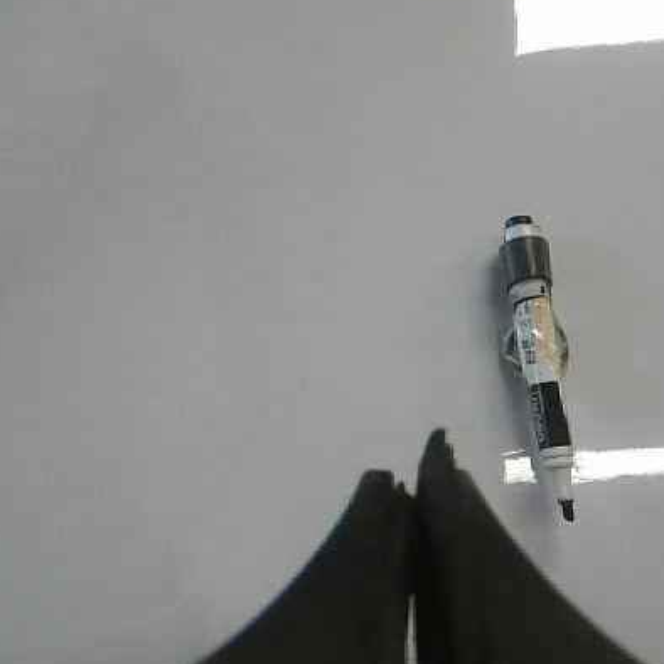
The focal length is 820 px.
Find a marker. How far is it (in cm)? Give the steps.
Pixel: (536, 342)
Edges: (528, 215), (540, 463)
Size in pixels = √((540 − 528)² + (463 − 215)²) = 248 px
Physical size ≈ 11.2 cm
Distance = focal length × physical size / size in pixels = 820 × 11.2 / 248 = 37.0 cm
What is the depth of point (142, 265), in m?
0.40
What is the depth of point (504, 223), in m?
0.40
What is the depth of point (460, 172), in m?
0.41
